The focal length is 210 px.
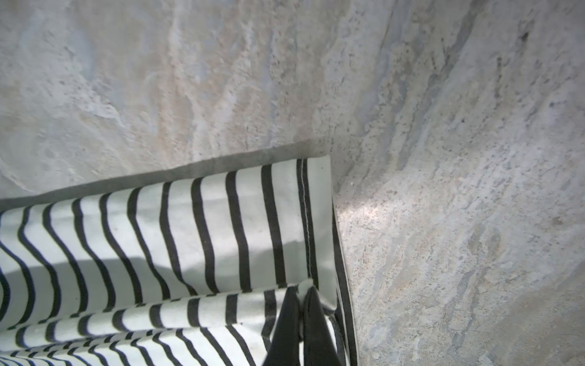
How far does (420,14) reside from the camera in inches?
3.34

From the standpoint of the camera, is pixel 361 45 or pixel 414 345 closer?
pixel 361 45

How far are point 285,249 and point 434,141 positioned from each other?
0.307 feet

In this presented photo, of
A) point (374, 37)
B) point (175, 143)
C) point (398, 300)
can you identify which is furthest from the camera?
point (398, 300)

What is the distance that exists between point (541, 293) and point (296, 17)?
0.209m

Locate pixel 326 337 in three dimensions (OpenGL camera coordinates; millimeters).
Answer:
(8, -46, -63)

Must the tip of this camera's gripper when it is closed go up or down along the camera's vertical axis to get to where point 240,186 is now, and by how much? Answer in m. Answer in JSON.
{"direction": "up", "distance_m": 0.047}

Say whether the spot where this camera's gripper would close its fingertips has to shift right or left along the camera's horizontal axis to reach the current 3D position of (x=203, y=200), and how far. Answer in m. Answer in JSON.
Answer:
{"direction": "left", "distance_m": 0.052}

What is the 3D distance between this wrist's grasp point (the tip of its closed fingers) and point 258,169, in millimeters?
61

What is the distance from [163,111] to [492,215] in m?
0.183

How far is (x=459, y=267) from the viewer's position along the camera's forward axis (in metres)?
0.126

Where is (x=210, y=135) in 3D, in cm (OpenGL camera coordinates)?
(-4.6, 2.1, -10.6)

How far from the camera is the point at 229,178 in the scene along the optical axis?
0.110 m

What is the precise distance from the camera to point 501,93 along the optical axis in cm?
9.3

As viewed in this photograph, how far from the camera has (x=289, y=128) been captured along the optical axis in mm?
103

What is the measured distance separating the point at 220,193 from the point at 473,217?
141mm

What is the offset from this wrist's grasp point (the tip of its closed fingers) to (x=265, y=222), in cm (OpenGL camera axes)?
(-1.8, 2.8, -2.1)

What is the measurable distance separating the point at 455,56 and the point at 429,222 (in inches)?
3.08

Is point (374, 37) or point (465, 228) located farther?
point (465, 228)

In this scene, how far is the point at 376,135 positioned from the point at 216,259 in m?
0.111

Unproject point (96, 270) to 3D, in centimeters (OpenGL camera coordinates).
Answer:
(-13.1, -5.4, -13.1)

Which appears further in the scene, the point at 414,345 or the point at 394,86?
the point at 414,345

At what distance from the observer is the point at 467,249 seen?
12.2cm

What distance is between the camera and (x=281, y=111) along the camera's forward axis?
0.100 metres

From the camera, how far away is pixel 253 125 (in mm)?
103

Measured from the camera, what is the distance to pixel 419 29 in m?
0.087

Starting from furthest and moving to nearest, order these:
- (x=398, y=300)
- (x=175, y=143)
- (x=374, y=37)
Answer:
(x=398, y=300), (x=175, y=143), (x=374, y=37)
